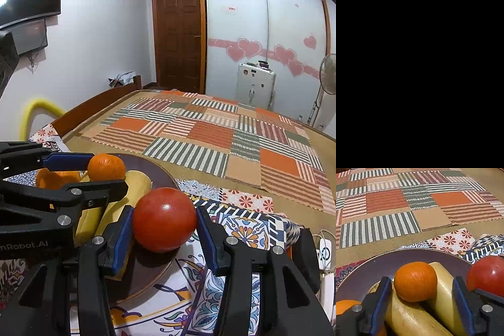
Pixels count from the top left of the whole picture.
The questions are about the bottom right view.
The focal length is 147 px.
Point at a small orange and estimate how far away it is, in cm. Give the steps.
Position in the image: (415, 281)
Edge pixels: (394, 286), (437, 277)
Span in the image = √((437 − 394)² + (286 − 277)²) = 44 px
True span ≈ 3.5 cm
Distance = focal length × true span ÷ span in the image = 147 × 3.5 ÷ 44 = 11.7 cm
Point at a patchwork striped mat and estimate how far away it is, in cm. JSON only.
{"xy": [384, 213], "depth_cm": 56.9}
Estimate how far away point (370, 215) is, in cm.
55.9
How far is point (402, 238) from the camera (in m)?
0.48
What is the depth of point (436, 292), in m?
0.13
